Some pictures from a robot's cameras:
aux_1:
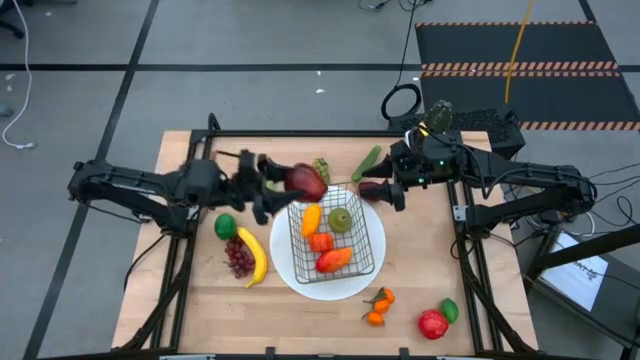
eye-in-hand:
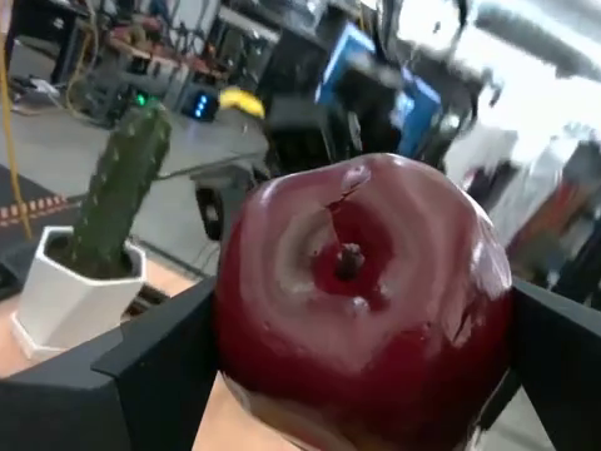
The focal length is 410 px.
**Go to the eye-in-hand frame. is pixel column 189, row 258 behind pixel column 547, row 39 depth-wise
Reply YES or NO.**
NO

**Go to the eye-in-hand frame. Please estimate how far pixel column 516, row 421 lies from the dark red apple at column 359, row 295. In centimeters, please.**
330 cm

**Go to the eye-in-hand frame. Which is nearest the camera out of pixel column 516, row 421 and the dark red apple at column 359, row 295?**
the dark red apple at column 359, row 295

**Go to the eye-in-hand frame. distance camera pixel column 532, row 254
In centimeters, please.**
379 cm

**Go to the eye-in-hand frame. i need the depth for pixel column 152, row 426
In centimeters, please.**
7 cm

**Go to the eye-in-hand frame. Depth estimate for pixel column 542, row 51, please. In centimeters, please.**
384 cm

